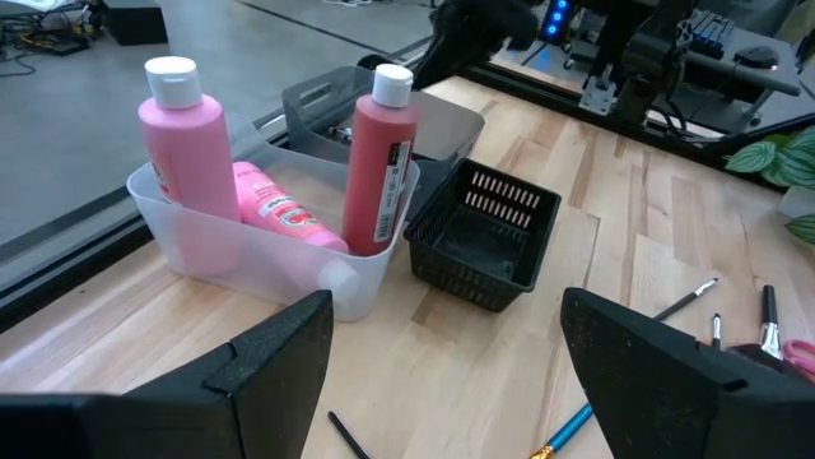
1. Suppose a fan blew on the bin near <242, 255> from the side that faces the centre of the picture. Which way would it get pushed, right or left?
A. left
B. right
A.
2. Between the bin near <242, 255> and the image centre, which has the smaller pixel x-coordinate, the centre or the object?
A. the centre
B. the object
B.
